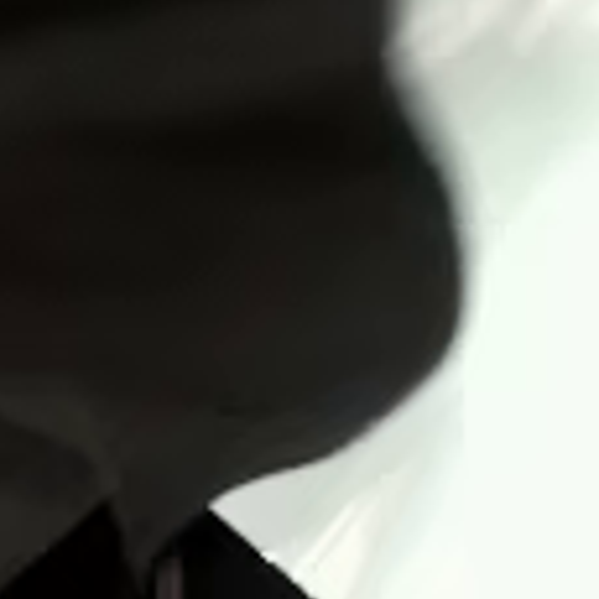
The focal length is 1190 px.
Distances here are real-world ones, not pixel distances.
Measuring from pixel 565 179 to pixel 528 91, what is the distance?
0.049 ft

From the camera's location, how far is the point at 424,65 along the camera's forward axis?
7.59 inches

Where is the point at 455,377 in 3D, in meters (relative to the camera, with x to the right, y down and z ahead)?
(0.027, 0.014, 0.213)

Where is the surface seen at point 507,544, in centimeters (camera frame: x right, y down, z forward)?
(3.7, 4.4, 22.1)

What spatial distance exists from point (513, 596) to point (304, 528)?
0.135 ft

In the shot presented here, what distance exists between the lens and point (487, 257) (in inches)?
7.92

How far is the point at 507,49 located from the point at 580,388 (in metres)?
0.057

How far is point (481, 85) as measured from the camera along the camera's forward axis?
0.624ft

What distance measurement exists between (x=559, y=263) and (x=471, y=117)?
0.089 ft

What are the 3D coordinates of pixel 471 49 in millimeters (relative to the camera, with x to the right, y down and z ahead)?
(26, -38, 188)

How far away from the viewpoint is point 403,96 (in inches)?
7.74

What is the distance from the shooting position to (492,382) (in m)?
0.210

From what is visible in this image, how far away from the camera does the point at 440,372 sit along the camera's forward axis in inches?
8.42

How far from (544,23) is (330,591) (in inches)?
4.70

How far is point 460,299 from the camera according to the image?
20.6 centimetres

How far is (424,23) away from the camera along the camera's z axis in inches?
7.49

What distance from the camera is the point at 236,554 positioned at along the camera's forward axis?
0.164 meters
